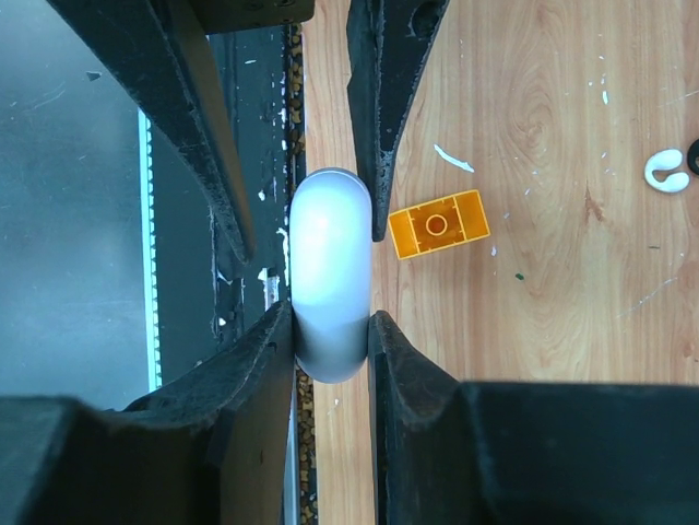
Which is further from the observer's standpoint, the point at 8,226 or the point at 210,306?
the point at 8,226

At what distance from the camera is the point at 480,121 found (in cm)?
32.9

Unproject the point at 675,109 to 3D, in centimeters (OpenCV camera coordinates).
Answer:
(21.3, -9.9, 30.1)

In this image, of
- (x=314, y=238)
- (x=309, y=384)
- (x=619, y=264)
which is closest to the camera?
(x=314, y=238)

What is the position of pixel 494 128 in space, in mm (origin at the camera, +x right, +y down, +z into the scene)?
(102, -94, 327)

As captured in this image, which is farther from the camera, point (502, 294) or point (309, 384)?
point (309, 384)

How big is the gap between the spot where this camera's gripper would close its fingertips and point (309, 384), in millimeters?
245

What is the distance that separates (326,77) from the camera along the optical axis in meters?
0.352

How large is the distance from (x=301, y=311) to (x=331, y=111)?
0.833ft

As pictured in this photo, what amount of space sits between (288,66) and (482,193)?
6.95 inches

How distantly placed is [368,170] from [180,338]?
297 mm

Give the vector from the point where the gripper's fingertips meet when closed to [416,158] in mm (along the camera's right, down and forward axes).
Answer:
(55, -93, 191)

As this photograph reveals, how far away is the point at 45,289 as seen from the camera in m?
0.417

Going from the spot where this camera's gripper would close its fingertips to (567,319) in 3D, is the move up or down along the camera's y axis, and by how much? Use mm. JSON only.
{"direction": "down", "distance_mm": 23}

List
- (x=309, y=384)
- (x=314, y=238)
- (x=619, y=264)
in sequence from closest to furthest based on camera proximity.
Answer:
(x=314, y=238), (x=619, y=264), (x=309, y=384)

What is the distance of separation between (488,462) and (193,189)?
0.379 meters

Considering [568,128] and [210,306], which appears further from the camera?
[210,306]

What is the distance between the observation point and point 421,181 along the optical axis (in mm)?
340

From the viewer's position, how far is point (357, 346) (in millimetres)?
137

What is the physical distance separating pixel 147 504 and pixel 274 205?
32.8 centimetres

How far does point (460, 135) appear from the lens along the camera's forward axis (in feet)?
1.090

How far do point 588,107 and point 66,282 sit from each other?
44.0 centimetres

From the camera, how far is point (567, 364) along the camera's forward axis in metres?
0.325

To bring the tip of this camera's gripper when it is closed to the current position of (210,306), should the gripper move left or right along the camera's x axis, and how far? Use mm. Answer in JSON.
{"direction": "left", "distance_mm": 107}

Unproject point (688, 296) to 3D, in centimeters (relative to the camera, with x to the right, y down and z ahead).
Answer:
(22.4, 2.3, 30.6)

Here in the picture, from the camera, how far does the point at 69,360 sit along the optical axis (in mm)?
416

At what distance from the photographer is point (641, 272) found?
311mm
